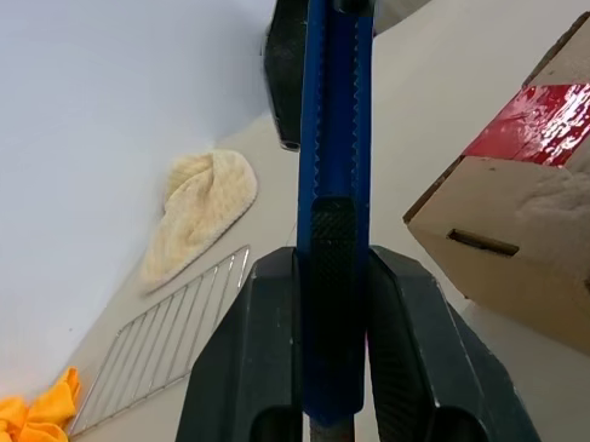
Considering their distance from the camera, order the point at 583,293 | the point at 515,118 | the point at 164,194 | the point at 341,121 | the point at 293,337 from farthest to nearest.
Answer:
the point at 164,194, the point at 515,118, the point at 583,293, the point at 341,121, the point at 293,337

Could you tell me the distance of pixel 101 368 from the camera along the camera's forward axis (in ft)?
1.75

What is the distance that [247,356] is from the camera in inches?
2.49

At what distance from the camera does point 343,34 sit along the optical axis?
9.3 centimetres

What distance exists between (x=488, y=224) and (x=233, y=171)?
0.46 metres

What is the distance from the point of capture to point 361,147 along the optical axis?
9.1 centimetres

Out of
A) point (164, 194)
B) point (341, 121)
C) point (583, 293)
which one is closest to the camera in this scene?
point (341, 121)

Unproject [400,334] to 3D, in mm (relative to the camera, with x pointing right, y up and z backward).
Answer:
(15, -16, -68)

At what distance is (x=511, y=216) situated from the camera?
17.5 centimetres

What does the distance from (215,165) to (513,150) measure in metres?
0.49

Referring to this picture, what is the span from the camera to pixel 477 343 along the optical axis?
0.07 metres

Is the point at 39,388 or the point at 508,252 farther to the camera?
the point at 39,388

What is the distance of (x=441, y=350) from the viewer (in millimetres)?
64

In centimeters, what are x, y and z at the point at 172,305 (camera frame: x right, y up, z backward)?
(-13.7, -9.5, -53.1)

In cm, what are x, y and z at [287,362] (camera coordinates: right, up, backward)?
(-0.1, -1.9, -6.2)

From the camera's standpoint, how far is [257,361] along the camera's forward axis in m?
0.06

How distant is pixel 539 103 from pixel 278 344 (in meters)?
0.19

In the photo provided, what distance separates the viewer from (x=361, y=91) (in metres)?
0.09

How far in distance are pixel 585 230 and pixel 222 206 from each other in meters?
0.47

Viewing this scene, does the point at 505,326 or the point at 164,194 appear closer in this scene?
the point at 505,326

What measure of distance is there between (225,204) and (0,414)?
32.6cm

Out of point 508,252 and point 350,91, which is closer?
point 350,91
